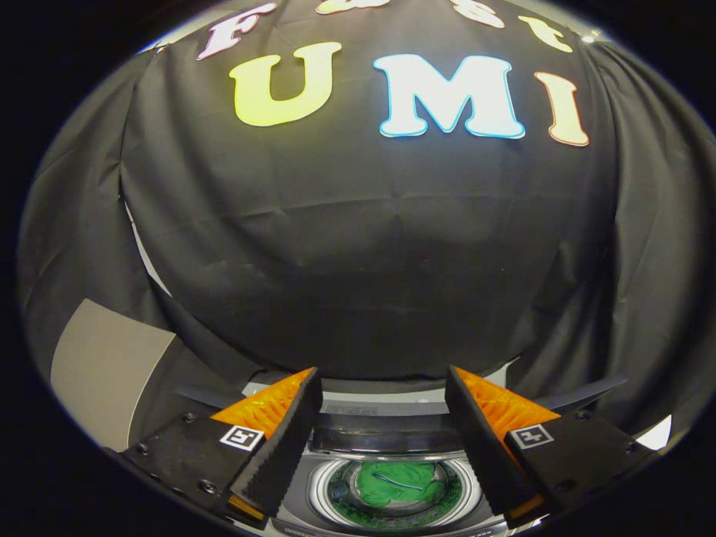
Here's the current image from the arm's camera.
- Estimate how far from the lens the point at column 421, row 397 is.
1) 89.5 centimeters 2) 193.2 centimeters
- 1
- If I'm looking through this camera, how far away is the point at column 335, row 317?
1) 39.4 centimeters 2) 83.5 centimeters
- 2
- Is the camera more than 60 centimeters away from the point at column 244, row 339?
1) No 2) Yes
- 2
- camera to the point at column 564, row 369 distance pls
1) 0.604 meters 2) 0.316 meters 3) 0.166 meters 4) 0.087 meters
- 1
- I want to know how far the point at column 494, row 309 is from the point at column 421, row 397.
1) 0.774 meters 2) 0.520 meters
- 2
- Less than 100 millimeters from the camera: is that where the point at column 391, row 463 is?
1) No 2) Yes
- 1
